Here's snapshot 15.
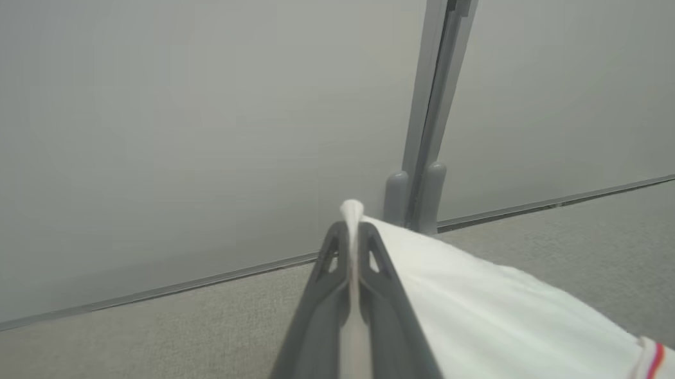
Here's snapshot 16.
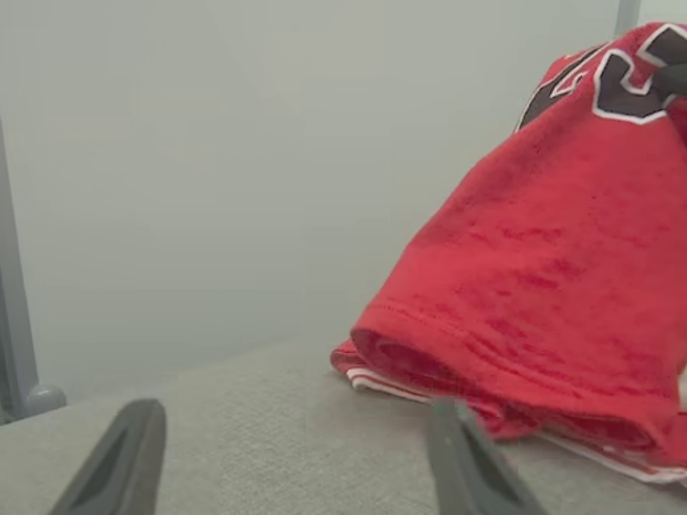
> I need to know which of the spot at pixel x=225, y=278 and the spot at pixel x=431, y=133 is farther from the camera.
The spot at pixel x=431, y=133 is the farther one.
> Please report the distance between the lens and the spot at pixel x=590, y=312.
I'd say 298 mm.
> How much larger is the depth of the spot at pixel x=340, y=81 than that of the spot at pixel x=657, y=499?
Approximately 443 mm.
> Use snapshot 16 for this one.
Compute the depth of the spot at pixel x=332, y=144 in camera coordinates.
The spot at pixel x=332, y=144 sits about 711 mm away.
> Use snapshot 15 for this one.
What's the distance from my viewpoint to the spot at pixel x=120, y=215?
That's 404 mm.
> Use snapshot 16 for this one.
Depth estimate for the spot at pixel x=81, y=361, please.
Maybe 575 mm.
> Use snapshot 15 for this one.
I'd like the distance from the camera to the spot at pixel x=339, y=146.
Approximately 412 mm.
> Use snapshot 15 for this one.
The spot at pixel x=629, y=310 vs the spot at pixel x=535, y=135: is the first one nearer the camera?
Yes.
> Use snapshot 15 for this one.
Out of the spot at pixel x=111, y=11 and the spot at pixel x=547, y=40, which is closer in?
It's the spot at pixel x=111, y=11.
